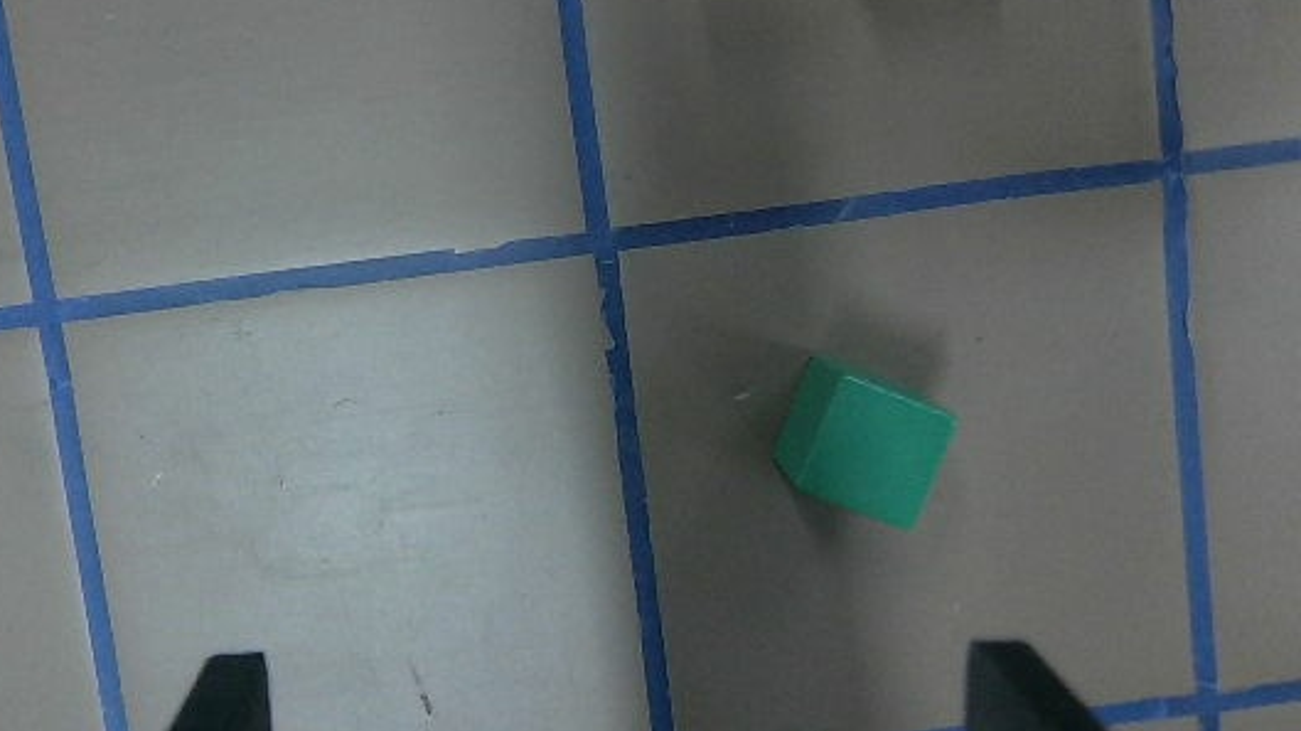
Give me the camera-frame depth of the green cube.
approx. 45.0 centimetres
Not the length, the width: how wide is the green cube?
approx. 6.1 centimetres
